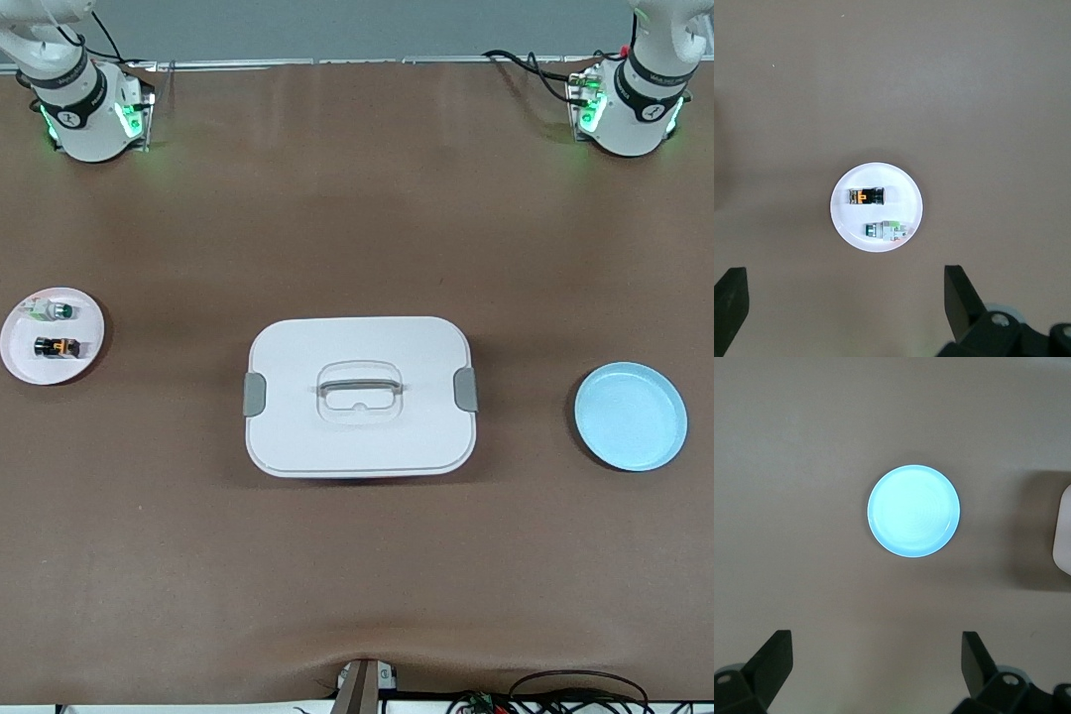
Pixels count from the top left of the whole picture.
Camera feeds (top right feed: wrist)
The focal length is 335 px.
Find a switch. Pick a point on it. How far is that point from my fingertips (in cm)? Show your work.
Where the fingertips would meet: at (845, 273), depth ≈ 16.4 cm
Switch: at (867, 196), depth ≈ 64.7 cm
Ahead = object depth - fingertip depth = 64.7 - 16.4 = 48.3 cm
Right of the fingertips ≈ 1.1 cm
Down from the fingertips ≈ 2.8 cm
Distance = √(ahead² + right² + down²) = √(48.3² + 1.1² + 2.8²) = 48.4 cm
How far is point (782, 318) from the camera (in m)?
0.72
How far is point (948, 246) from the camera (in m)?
0.69
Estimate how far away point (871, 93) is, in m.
0.66
